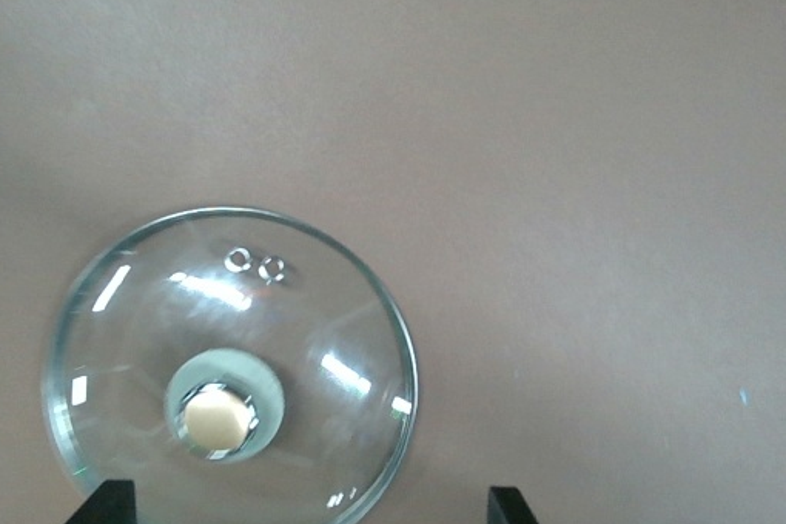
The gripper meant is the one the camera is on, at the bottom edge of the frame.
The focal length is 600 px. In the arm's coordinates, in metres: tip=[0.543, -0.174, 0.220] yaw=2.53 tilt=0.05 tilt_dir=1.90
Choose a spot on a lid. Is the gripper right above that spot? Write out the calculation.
Lid: pixel (233, 369)
Where the gripper would land: (319, 345)
Gap right in the picture ≈ -0.052 m
Gap up in the picture ≈ -0.006 m
Picture right, in the arm's axes = (cos(yaw), sin(yaw)) = (cos(2.53), sin(2.53)) = (-0.819, 0.574)
Picture up, in the arm's axes = (-sin(yaw), cos(yaw)) = (-0.574, -0.819)
Move = gap right · picture right + gap up · picture up = -0.052 · (-0.819, 0.574) + (-0.006) · (-0.574, -0.819) = (0.046, -0.025) m
Target = tip + move = (0.543, -0.174) + (0.046, -0.025) = (0.589, -0.199) m
Distance to move = √(0.046² + (-0.025)²) = 0.052 m
Lined up (within 0.02 m)? 0.052 ≥ 0.02, so no
